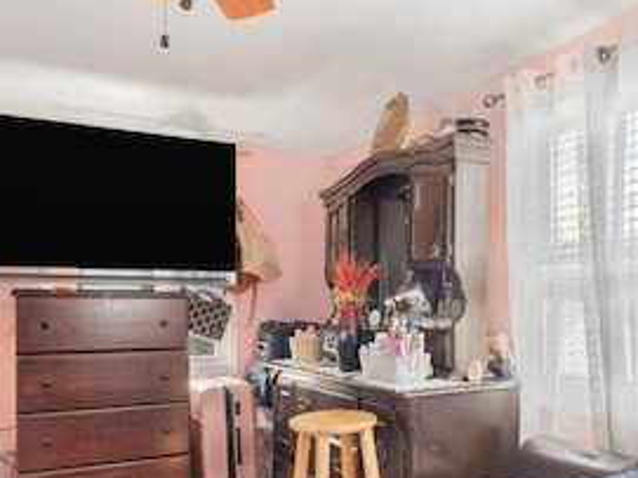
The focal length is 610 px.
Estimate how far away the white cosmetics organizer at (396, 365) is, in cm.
251.2
